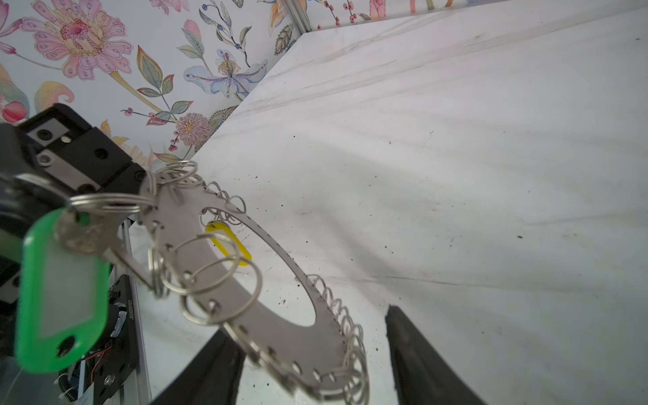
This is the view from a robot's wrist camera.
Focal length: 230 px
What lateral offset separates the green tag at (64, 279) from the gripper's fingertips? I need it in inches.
left 3.0
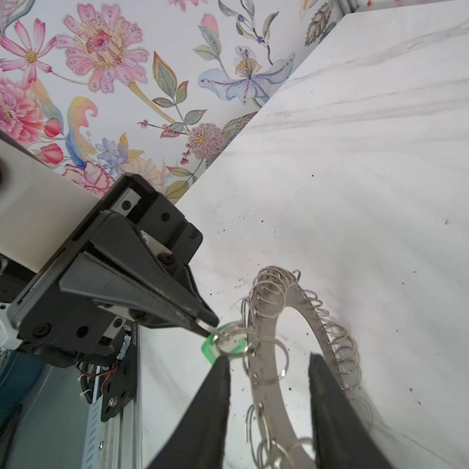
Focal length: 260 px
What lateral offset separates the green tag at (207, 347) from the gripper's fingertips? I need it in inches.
left 1.1
